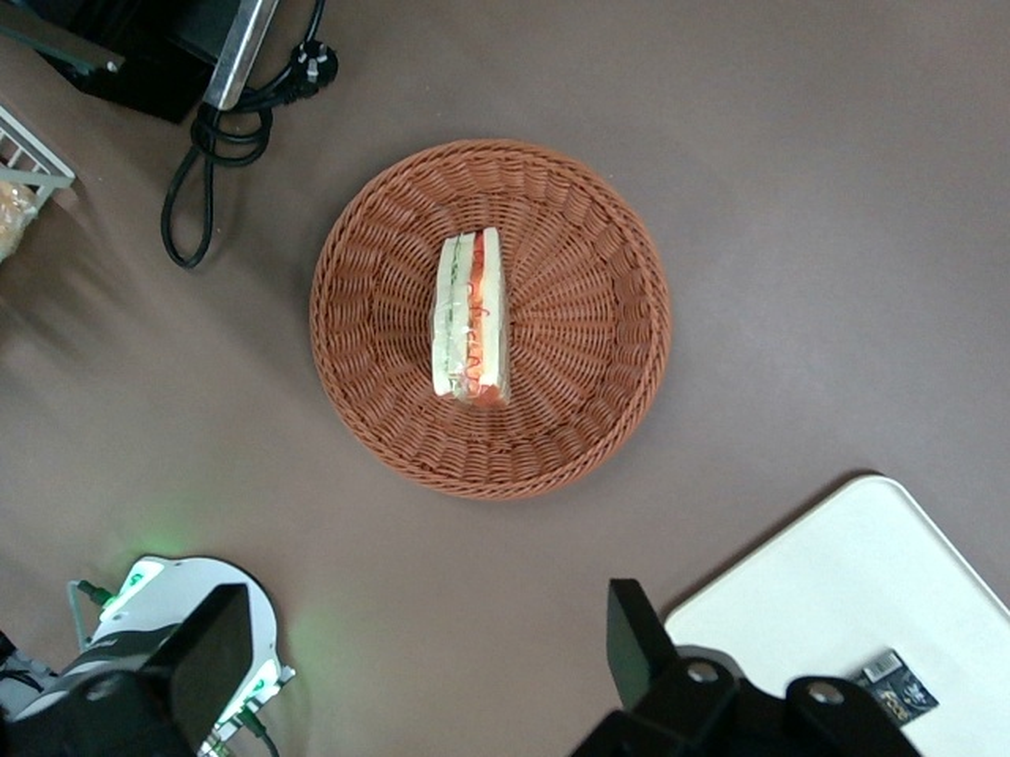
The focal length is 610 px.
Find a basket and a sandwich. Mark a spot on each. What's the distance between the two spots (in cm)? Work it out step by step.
Basket: pixel (591, 396), depth ≈ 54.3 cm
Sandwich: pixel (469, 316), depth ≈ 45.9 cm
Difference across the image ≈ 11.9 cm
Depth difference = 54.3 − 45.9 = 8.4 cm
Distance = √(difference across the image² + depth difference²) = √(11.9² + 8.4²) = 14.6 cm
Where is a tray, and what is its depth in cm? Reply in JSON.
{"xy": [819, 584], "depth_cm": 57.5}
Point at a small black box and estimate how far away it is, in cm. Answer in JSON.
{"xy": [894, 688], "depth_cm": 56.4}
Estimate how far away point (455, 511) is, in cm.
59.2
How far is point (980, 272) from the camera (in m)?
0.506
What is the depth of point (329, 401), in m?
0.578
